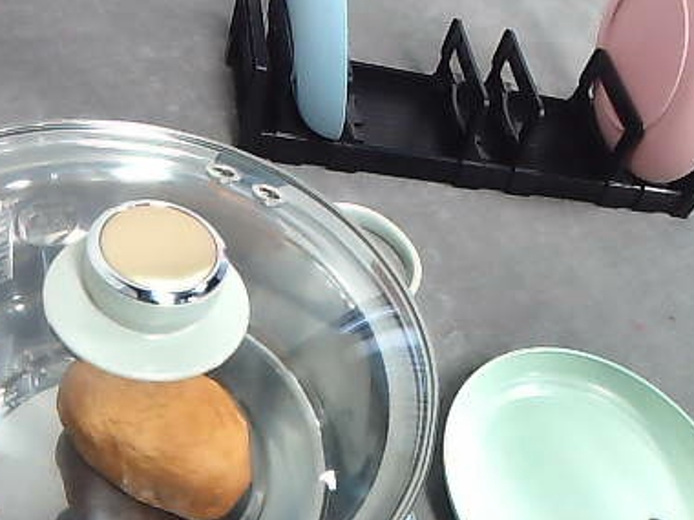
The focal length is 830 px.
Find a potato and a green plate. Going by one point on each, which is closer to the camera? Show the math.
Potato: pixel (165, 440), depth ≈ 34.0 cm
Green plate: pixel (567, 449), depth ≈ 54.9 cm
Depths: 34.0 < 54.9
Closer: potato
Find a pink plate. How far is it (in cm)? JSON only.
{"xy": [676, 33], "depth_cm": 63.1}
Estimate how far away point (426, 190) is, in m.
0.67
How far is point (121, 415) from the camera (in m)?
0.34
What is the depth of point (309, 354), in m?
0.43
